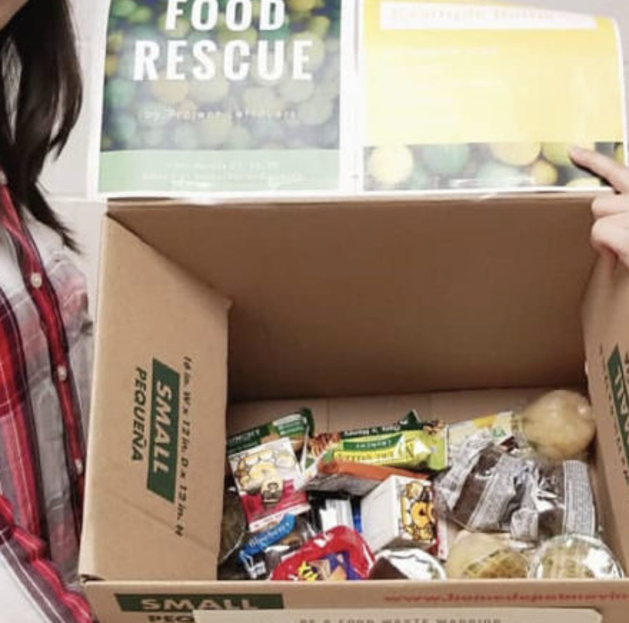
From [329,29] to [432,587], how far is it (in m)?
0.45

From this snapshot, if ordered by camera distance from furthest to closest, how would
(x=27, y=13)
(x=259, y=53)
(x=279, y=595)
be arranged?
(x=27, y=13) → (x=259, y=53) → (x=279, y=595)

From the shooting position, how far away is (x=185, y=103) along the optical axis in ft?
2.79

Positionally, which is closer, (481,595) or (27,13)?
(481,595)

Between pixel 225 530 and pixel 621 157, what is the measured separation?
18.8 inches

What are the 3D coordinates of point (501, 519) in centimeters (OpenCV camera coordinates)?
(16, 18, 97)

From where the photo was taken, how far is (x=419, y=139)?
850 mm

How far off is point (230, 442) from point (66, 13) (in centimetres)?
44

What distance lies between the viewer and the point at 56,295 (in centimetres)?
94

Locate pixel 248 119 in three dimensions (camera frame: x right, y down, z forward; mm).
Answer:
(-52, -150, 851)

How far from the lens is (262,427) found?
1.07 meters

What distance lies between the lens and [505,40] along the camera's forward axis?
0.87 meters

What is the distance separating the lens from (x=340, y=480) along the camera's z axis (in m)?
1.02

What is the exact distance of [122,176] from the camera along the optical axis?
84cm

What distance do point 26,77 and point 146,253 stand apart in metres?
0.27

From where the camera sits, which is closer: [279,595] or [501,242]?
[279,595]

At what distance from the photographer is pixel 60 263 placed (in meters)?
1.00

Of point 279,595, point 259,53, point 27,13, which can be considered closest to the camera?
point 279,595

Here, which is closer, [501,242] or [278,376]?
[501,242]

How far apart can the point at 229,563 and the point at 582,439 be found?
1.13 ft

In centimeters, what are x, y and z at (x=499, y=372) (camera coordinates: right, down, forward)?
(19, 6, 113)

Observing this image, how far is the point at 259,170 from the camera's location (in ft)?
2.76

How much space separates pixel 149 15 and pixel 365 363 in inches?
16.6
